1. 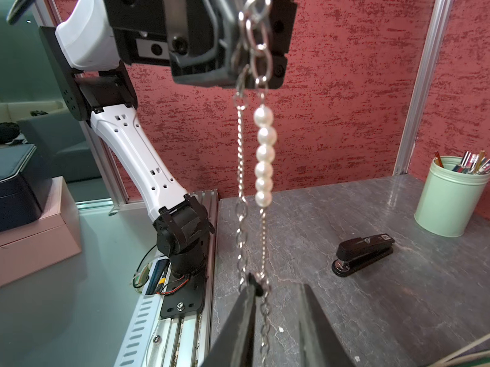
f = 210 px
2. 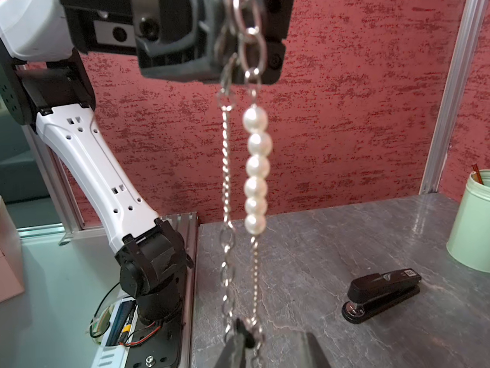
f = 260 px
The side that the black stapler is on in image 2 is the right.
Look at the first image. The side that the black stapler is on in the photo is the right.
